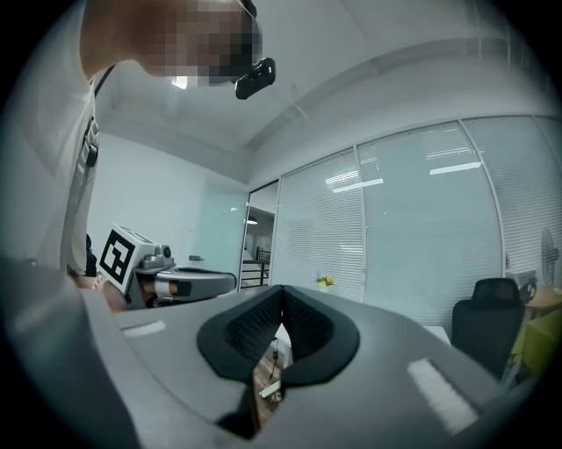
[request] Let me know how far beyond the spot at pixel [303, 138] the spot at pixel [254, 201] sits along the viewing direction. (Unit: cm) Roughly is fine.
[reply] 91 centimetres
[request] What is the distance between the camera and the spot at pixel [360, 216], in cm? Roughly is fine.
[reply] 103 centimetres
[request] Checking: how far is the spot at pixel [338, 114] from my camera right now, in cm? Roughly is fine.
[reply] 137 centimetres
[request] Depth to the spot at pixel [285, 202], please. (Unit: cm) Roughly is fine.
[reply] 179 centimetres
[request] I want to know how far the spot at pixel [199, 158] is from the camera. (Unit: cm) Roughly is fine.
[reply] 208 centimetres
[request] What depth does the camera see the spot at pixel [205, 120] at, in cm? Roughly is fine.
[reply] 208 centimetres
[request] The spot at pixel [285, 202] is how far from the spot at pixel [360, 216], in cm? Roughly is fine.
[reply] 100 centimetres
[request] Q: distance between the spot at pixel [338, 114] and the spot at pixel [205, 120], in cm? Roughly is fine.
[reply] 249 centimetres
